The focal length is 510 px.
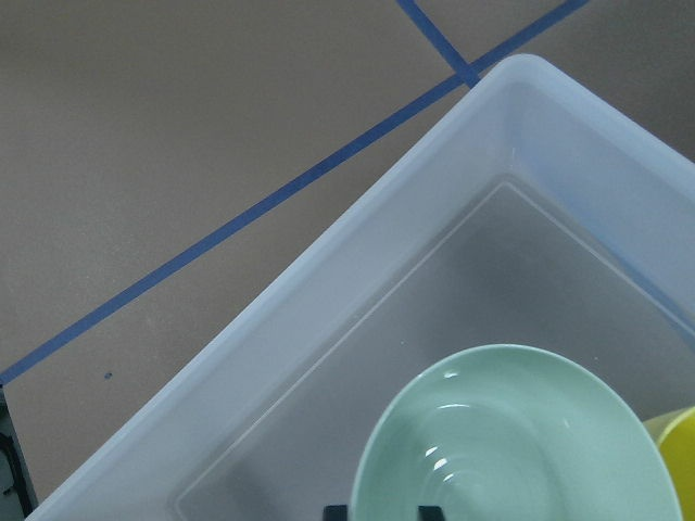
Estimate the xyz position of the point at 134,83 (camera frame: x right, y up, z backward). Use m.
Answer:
(-0.172, 0.146, -0.407)

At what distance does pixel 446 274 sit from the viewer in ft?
1.02

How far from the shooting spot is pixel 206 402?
0.849 ft

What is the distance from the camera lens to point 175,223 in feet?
1.20

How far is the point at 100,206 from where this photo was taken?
1.252 feet

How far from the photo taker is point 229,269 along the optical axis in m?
0.35

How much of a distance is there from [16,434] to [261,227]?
22.1 cm

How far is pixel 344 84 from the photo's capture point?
36.6 cm

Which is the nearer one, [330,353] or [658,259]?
[658,259]

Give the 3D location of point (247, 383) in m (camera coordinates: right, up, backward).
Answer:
(-0.056, -0.067, -0.281)

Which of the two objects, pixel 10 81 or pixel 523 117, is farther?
pixel 10 81

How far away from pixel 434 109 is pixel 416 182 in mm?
122

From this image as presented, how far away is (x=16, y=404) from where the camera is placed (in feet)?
1.15

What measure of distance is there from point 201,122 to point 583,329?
30.0 cm

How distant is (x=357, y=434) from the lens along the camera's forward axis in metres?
0.30

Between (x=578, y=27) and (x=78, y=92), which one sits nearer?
(x=578, y=27)

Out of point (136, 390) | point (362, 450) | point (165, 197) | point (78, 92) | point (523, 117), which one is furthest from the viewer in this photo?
point (78, 92)

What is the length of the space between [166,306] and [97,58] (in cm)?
23.1

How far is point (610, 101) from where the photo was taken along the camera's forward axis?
32.1cm

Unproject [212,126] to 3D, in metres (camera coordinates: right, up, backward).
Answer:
(-0.102, 0.103, -0.380)

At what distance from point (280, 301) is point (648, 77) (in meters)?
0.28

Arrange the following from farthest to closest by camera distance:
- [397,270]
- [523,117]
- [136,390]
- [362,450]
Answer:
[136,390] > [397,270] > [362,450] > [523,117]

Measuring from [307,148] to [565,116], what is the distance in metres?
0.18
